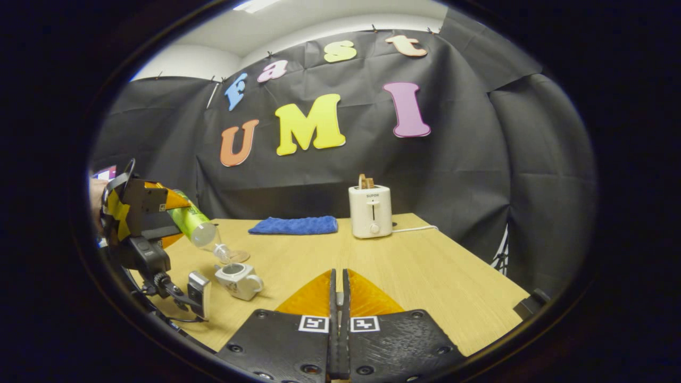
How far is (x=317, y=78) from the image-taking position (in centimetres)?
73.1

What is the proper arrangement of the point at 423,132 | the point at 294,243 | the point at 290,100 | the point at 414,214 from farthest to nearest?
1. the point at 290,100
2. the point at 414,214
3. the point at 423,132
4. the point at 294,243

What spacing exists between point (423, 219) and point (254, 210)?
84.5 centimetres

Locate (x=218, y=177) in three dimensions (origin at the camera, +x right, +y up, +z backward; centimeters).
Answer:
(-79.6, 13.1, -87.5)

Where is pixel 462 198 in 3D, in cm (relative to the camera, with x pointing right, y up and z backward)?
(50.1, -1.1, -58.2)

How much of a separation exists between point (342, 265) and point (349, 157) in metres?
0.515

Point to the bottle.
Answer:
(194, 224)

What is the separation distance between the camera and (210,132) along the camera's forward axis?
0.903 m

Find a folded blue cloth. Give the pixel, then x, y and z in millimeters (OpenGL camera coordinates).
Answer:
[294,225], at (-189, -132, -645)

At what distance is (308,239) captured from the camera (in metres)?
0.542

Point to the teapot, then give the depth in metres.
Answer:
(238, 280), 0.189 metres

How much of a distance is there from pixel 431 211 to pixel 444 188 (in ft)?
0.418

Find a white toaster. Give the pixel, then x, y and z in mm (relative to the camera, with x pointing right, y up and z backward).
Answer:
[371, 211], at (84, -51, -487)

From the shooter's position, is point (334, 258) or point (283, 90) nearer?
point (334, 258)

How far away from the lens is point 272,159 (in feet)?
2.650

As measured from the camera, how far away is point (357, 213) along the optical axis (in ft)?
1.648

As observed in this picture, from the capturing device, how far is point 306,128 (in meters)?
0.762

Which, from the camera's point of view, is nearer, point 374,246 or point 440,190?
point 374,246

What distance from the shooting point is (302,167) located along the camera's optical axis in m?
0.774

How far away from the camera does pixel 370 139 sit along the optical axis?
2.205ft

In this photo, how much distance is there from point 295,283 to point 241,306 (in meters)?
0.122
